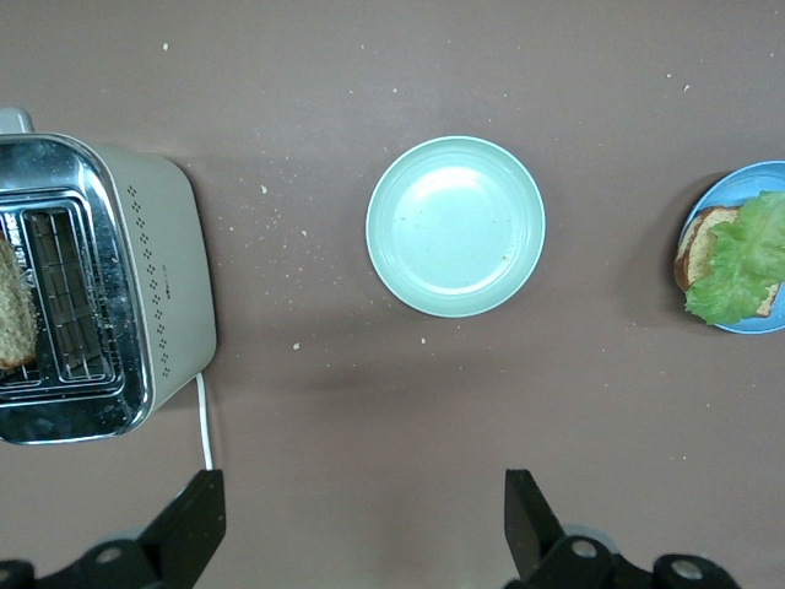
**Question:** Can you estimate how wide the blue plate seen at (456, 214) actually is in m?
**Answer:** 0.20 meters

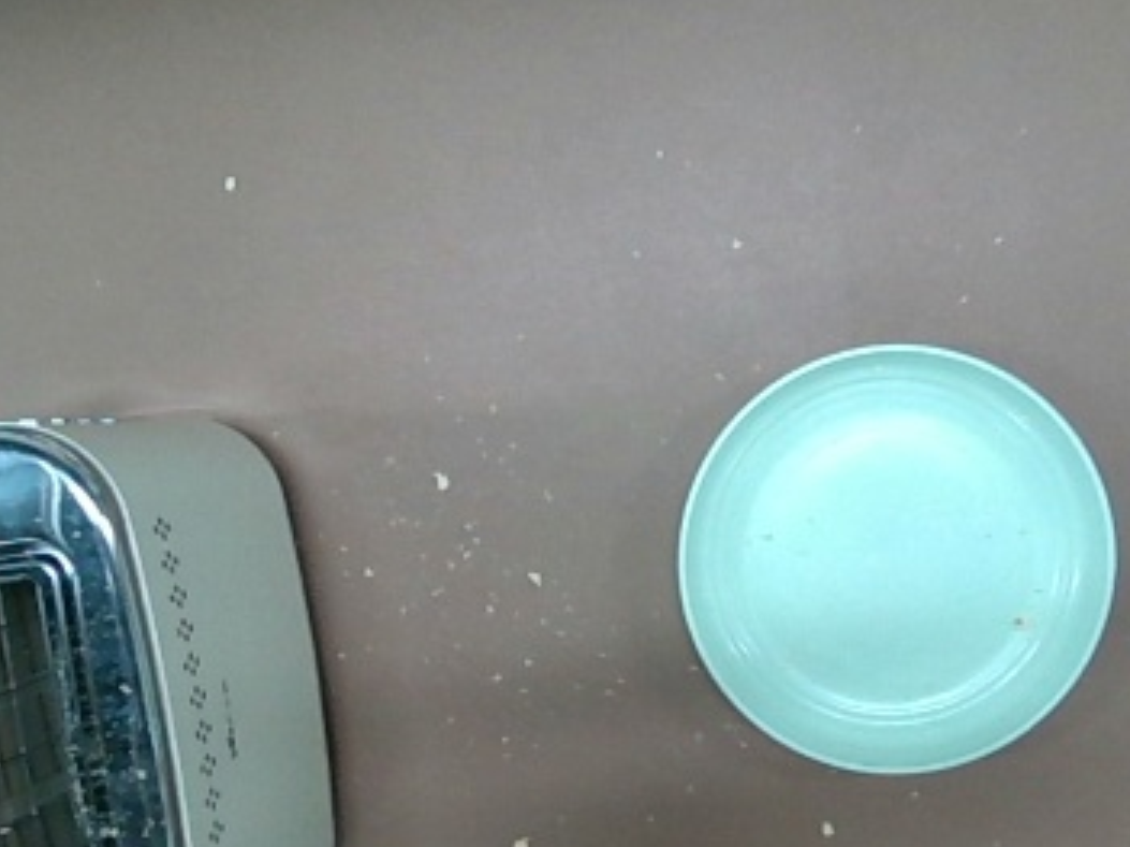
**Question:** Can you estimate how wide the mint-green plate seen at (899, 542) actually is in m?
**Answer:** 0.20 meters

